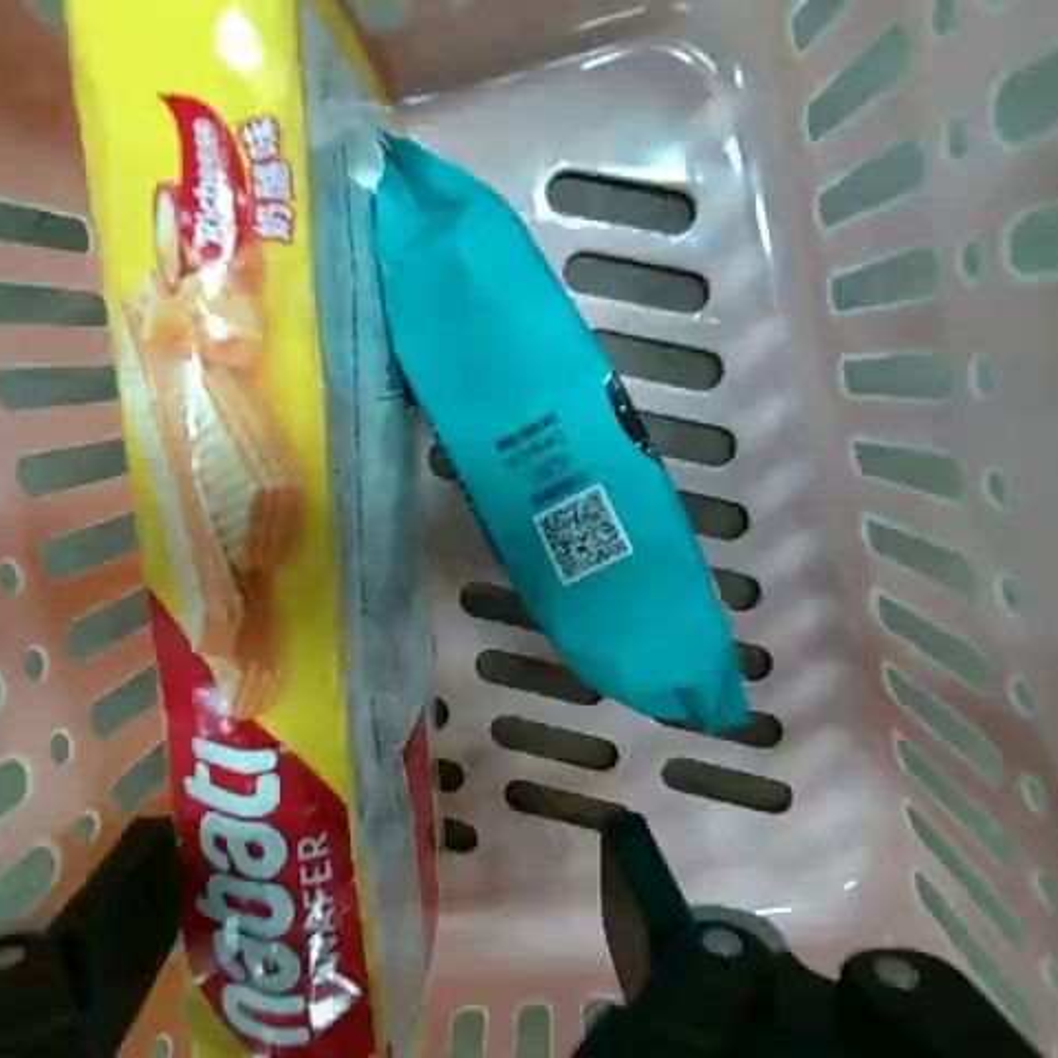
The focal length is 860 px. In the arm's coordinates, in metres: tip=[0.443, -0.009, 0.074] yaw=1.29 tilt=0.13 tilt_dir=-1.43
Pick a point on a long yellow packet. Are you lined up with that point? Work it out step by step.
Long yellow packet: at (234, 115)
Spot straight below the gripper: (394, 831)
Error right in the image ~ -0.012 m
Error up in the image ~ 0.115 m
Image right, in the arm's axes = (cos(yaw), sin(yaw)) = (cos(1.29), sin(1.29)) = (0.277, 0.961)
Image up, in the arm's axes = (-sin(yaw), cos(yaw)) = (-0.961, 0.277)
Move = error right * image right + error up * image up = -0.012 * (0.277, 0.961) + 0.115 * (-0.961, 0.277) = (-0.114, 0.020) m
Target = tip + move = (0.443, -0.009) + (-0.114, 0.020) = (0.329, 0.011) m
Length of the move = sqrt((-0.114)**2 + 0.020**2) = 0.116 m
Lined up (within 0.02 m)? 0.116 >= 0.02, so no
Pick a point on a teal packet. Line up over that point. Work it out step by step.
Teal packet: at (519, 391)
Spot straight below the gripper: (394, 831)
Error right in the image ~ 0.022 m
Error up in the image ~ 0.078 m
Image right, in the arm's axes = (cos(yaw), sin(yaw)) = (cos(1.29), sin(1.29)) = (0.277, 0.961)
Image up, in the arm's axes = (-sin(yaw), cos(yaw)) = (-0.961, 0.277)
Move = error right * image right + error up * image up = 0.022 * (0.277, 0.961) + 0.078 * (-0.961, 0.277) = (-0.069, 0.043) m
Target = tip + move = (0.443, -0.009) + (-0.069, 0.043) = (0.374, 0.034) m
Length of the move = sqrt((-0.069)**2 + 0.043**2) = 0.081 m
Lined up to begin with (within 0.02 m)? 0.081 >= 0.02, so no
